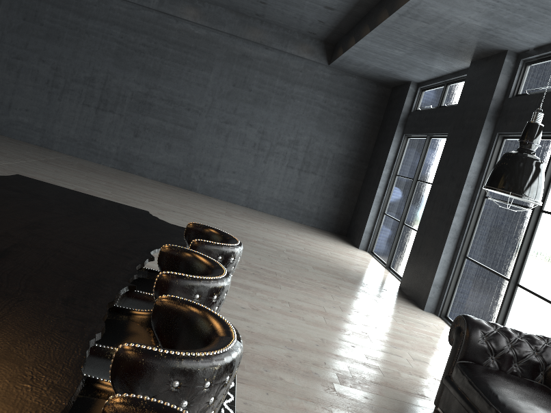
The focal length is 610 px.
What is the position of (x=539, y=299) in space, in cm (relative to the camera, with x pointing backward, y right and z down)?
(-628, 275, 96)

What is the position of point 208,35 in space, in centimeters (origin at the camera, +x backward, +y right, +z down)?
(-1418, -158, -401)

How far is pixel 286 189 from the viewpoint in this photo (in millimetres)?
14703

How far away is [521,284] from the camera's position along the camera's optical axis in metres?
6.72

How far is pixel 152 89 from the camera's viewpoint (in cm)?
1425

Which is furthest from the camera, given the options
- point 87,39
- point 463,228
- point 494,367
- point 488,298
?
point 87,39

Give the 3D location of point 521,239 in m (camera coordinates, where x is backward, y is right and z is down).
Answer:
(-7.00, 2.86, 0.38)

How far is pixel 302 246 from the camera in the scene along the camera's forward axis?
1117 cm

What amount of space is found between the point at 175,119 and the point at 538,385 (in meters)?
11.3

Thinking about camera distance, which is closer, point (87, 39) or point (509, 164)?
point (509, 164)

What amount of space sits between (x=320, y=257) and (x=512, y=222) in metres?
3.90

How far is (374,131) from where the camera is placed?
14.7m

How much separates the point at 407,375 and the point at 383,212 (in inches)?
310

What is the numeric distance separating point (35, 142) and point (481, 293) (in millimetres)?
10847

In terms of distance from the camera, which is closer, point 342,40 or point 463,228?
point 463,228

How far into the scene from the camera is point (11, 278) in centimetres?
204

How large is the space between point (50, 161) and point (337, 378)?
9.34 metres

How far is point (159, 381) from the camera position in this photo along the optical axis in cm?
133

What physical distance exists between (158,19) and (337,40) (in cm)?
420

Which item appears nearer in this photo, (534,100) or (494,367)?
(494,367)

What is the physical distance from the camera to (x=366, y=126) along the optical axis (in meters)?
14.6

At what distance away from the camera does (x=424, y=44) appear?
939 cm

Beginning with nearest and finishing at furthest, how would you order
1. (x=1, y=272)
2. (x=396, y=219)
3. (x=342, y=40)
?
(x=1, y=272), (x=396, y=219), (x=342, y=40)
